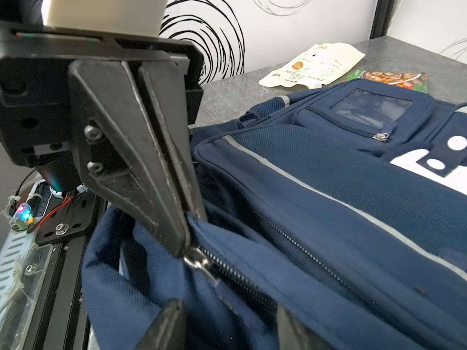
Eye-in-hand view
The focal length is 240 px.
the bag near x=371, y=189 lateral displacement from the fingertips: right 12 centimetres
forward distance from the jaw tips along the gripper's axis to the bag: 11 centimetres
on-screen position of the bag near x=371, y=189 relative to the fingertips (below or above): above
